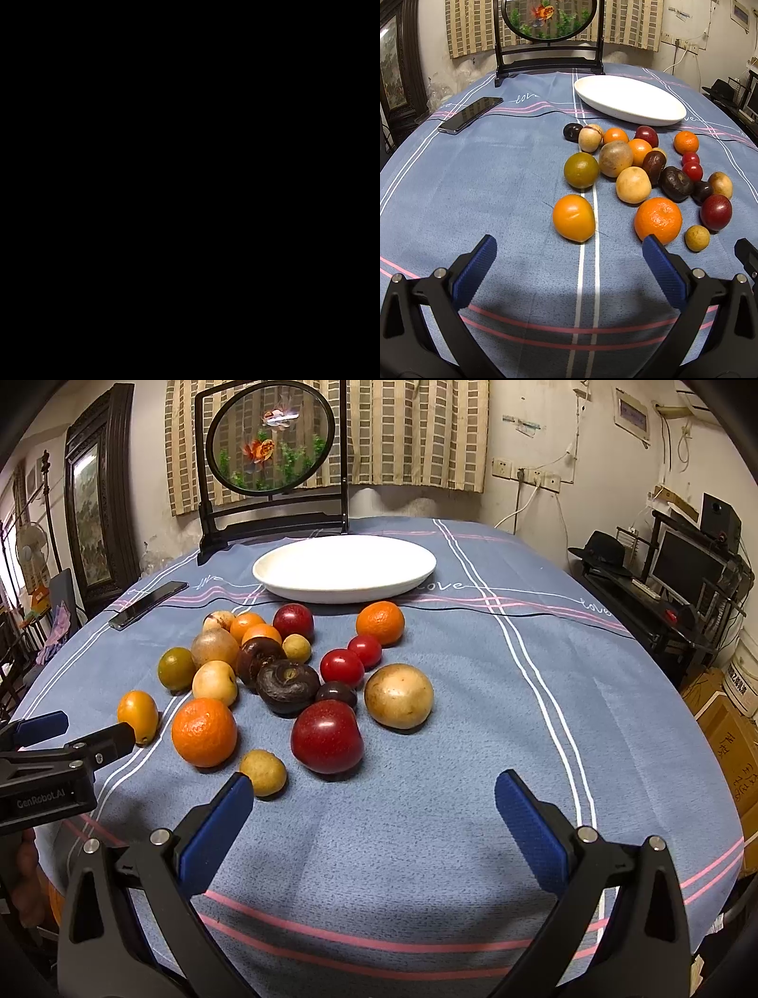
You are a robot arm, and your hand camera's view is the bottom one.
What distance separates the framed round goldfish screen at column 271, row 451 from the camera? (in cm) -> 44.9 cm.
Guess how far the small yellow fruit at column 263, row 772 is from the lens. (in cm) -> 14.6 cm.
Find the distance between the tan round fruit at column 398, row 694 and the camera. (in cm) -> 18.0 cm.
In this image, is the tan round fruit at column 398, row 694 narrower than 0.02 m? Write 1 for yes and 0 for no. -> 0
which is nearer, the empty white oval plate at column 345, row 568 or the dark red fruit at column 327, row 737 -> The dark red fruit.
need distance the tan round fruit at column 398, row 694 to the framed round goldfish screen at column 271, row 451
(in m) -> 0.637 m.
